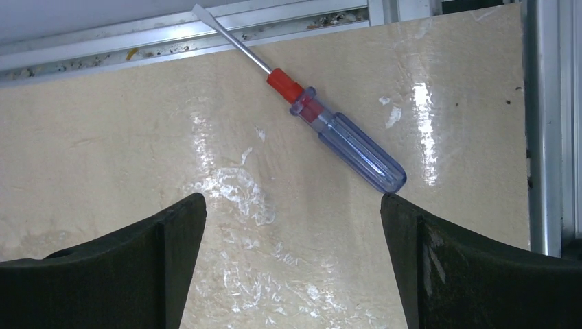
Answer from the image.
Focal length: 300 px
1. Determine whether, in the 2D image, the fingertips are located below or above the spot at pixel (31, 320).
above
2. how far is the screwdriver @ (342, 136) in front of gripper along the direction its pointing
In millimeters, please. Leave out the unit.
48
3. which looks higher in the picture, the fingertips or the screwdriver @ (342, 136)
the screwdriver @ (342, 136)
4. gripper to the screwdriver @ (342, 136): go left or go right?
right
